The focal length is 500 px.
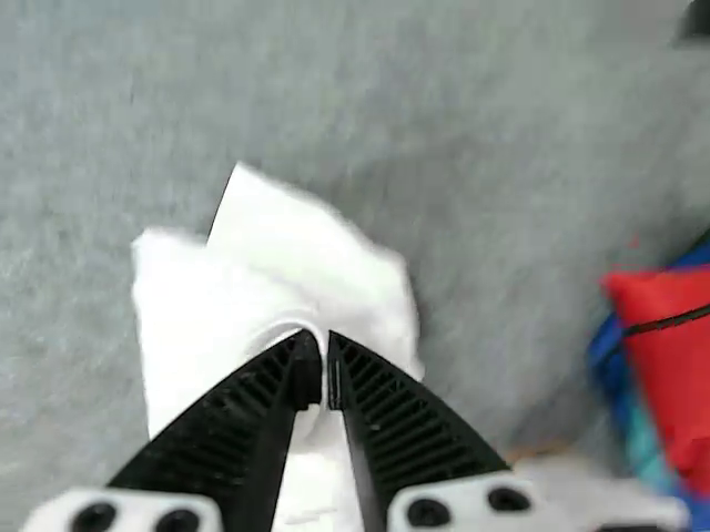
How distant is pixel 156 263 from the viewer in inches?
11.88

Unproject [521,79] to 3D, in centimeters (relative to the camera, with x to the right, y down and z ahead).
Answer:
(12.7, -12.8, 36.0)

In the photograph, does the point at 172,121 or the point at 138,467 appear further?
the point at 172,121

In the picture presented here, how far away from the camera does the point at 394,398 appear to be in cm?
10.4

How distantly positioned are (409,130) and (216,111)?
0.420 feet

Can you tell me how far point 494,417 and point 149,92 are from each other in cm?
30.3

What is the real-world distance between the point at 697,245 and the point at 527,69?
0.18 meters

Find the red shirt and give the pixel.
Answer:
(671, 355)

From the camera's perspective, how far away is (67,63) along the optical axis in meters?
0.32

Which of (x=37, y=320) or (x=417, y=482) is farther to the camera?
(x=37, y=320)

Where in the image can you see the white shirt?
[279,283]

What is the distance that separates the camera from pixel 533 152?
1.162 feet

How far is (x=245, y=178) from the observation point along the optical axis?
1.046 feet

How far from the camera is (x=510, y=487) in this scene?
76 millimetres

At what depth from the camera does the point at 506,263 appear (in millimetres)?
342

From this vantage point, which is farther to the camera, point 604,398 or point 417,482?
point 604,398

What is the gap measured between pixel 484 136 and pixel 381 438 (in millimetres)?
298

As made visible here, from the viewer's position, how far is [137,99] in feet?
1.05

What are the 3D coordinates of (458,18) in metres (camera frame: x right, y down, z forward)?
(0.082, -0.171, 0.359)
